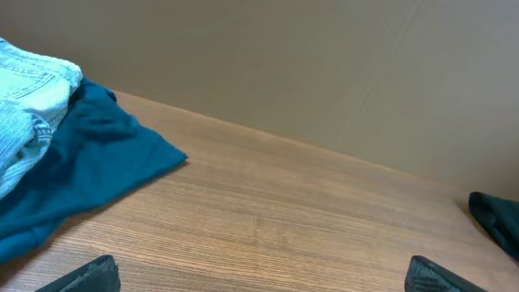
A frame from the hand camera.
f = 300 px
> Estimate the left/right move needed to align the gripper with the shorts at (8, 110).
Left by 252 mm.
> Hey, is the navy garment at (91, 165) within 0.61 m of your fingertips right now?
Yes.
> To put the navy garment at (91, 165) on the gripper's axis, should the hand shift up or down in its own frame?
Down.
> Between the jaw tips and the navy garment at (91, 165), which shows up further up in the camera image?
The navy garment at (91, 165).
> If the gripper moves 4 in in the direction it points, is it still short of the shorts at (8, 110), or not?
Yes.
